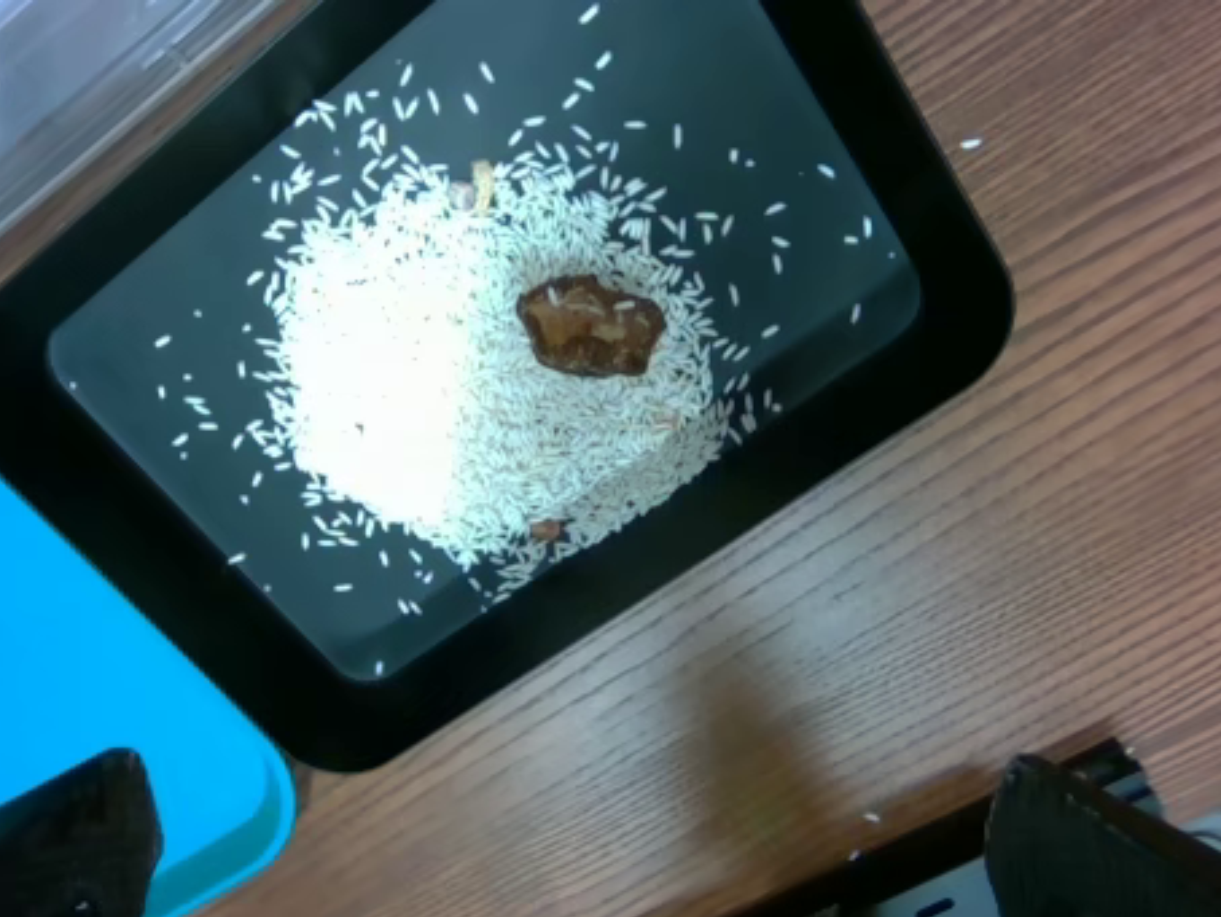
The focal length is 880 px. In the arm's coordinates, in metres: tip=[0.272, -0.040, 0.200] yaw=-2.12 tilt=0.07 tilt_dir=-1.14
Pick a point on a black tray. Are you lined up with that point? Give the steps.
Black tray: at (864, 375)
Spot straight below the gripper: (546, 373)
Error right in the image ≈ 0.105 m
Error up in the image ≈ -0.004 m
Image right, in the arm's axes = (cos(yaw), sin(yaw)) = (cos(-2.12), sin(-2.12)) = (-0.522, -0.853)
Image up, in the arm's axes = (-sin(yaw), cos(yaw)) = (0.853, -0.522)
Move = error right × image right + error up × image up = 0.105 × (-0.522, -0.853) + (-0.004) × (0.853, -0.522) = (-0.058, -0.087) m
Goal = tip + move = (0.272, -0.040) + (-0.058, -0.087) = (0.214, -0.127) m
Length of the move = √((-0.058)² + (-0.087)²) = 0.105 m
Lined up (within 0.02 m)? 0.105 ≥ 0.02, so no
